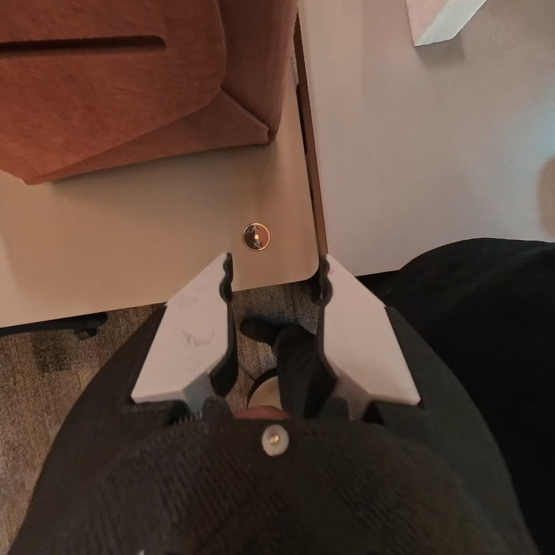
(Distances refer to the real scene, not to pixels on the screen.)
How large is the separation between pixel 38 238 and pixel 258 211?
26.0cm

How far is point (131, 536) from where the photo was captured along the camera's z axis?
3.8 cm

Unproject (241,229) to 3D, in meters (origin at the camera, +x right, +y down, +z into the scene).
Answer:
(-0.045, -0.060, 0.292)

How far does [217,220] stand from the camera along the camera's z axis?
0.950ft

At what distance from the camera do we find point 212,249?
29.1cm

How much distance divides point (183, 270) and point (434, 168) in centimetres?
32.2

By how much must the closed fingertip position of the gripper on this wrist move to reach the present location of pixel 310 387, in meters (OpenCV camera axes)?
(0.050, 0.184, 0.206)

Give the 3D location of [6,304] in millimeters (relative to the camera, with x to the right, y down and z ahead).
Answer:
(-317, 32, 273)

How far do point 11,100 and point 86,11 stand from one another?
85 millimetres

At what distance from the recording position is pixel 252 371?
108.1 cm

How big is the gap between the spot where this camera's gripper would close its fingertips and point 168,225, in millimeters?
195

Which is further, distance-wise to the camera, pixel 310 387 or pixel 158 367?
pixel 310 387

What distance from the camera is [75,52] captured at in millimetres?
104

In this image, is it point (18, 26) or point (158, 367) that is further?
point (18, 26)

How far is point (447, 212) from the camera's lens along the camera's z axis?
0.27 metres

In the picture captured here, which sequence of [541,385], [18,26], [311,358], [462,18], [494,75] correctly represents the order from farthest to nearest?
[311,358], [494,75], [462,18], [541,385], [18,26]

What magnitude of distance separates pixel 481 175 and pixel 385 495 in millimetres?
359

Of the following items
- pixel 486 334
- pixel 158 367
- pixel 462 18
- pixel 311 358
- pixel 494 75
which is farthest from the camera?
pixel 311 358

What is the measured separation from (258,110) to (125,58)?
0.13 m

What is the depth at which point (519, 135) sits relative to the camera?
27.7cm

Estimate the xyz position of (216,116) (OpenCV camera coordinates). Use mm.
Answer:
(-51, -136, 197)

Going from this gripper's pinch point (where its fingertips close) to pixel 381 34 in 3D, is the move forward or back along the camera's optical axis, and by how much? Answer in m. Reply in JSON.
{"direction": "forward", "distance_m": 0.105}

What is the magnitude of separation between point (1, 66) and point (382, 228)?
29.9cm

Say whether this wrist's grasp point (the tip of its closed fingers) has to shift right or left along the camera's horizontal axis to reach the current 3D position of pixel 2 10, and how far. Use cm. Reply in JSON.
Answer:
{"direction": "left", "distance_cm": 10.2}

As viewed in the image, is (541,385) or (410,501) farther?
(541,385)

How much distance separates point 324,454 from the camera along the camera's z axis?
48 millimetres

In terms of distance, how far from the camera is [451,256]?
0.817 feet
